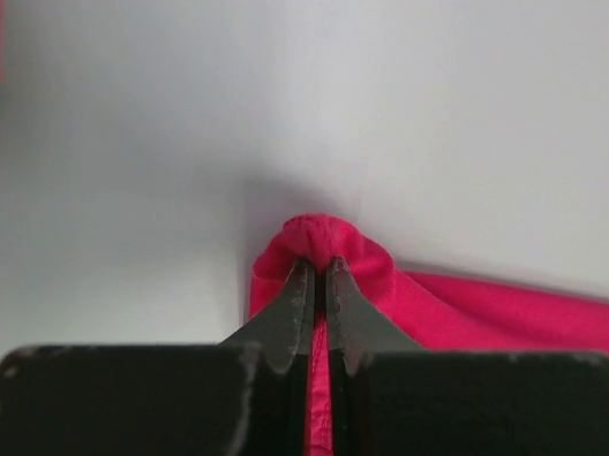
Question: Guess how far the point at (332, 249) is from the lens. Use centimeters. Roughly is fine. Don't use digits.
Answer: Fifteen centimetres.

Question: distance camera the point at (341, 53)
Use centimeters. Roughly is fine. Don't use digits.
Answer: Fifteen centimetres.

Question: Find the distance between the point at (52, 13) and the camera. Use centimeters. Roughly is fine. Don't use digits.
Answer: Twelve centimetres.

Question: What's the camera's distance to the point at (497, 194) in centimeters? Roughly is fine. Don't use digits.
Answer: Twenty centimetres.

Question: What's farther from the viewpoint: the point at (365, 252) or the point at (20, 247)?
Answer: The point at (365, 252).

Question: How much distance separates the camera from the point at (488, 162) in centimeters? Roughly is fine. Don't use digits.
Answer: Nineteen centimetres.

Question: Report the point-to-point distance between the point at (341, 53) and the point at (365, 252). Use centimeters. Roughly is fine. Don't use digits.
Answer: Seven centimetres.

